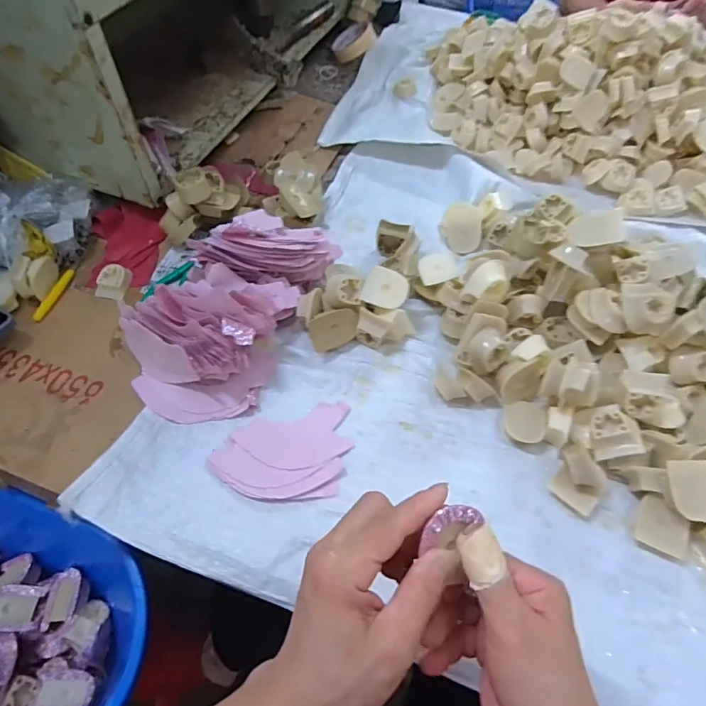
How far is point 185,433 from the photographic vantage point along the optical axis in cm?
48.1

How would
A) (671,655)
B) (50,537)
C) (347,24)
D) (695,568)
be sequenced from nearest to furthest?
(671,655) < (695,568) < (50,537) < (347,24)

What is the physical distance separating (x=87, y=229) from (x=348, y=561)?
1.880ft

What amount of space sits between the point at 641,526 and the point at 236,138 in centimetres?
74.2

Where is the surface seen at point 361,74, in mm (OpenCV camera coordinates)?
(15, -522, 891)

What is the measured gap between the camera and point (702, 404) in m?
0.489

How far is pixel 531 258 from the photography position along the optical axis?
1.772ft

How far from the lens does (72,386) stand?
506 millimetres

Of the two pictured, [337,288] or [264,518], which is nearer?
[264,518]

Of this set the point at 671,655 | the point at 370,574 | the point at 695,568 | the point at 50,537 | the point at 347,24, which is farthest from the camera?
the point at 347,24

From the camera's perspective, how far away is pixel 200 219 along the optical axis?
0.603m

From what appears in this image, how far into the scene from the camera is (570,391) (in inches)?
17.11

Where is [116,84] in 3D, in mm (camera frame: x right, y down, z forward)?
(-247, -280, 496)

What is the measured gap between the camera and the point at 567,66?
68.7cm

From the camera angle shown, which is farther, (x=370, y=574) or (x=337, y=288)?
(x=337, y=288)

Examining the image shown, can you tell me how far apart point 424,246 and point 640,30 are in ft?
1.376

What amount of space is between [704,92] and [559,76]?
0.632ft

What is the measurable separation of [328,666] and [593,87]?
2.626 ft

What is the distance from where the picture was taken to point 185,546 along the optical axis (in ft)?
1.378

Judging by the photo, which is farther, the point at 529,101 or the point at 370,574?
the point at 529,101

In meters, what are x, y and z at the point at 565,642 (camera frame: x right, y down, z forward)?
(0.110, 0.150, 0.246)

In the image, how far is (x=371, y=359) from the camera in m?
0.542

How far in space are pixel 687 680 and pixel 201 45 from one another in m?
1.015
